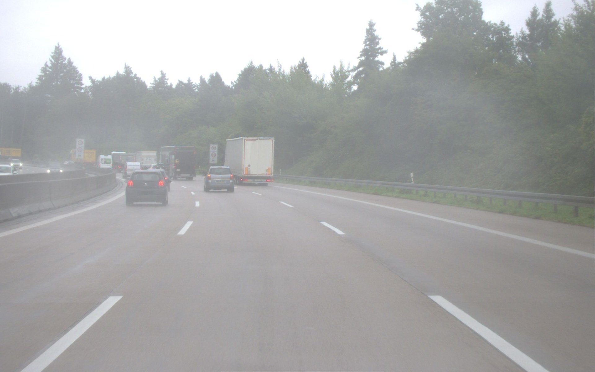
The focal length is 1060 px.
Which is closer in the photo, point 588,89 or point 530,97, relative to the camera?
point 588,89

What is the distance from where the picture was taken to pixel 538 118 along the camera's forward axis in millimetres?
62584

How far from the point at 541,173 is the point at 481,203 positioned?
7980 millimetres

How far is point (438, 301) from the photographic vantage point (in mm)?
12302

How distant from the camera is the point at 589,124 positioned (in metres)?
50.2

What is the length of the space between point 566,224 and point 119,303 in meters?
19.4

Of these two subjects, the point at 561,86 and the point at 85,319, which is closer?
the point at 85,319

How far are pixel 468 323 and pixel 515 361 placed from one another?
7.20 feet

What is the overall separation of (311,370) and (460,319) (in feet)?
10.3

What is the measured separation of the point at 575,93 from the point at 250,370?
49.0 meters

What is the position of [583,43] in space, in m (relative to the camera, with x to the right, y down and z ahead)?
(13.93, -6.66, 51.39)

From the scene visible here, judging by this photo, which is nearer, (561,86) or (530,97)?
(561,86)

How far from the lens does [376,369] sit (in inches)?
318

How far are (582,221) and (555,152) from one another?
1936 centimetres

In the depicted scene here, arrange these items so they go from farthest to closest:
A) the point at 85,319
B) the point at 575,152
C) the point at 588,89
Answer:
the point at 588,89
the point at 575,152
the point at 85,319

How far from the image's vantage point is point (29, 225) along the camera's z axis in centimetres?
2710

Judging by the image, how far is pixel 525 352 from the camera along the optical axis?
8.84 m

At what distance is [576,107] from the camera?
53.3m

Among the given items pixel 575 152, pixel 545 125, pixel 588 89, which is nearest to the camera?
pixel 575 152

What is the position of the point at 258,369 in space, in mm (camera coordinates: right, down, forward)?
(-283, 1434, 8169)

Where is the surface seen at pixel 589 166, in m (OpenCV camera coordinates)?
(12.04, -0.66, 43.49)

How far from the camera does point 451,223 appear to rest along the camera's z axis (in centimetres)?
2930

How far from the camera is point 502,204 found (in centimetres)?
4038
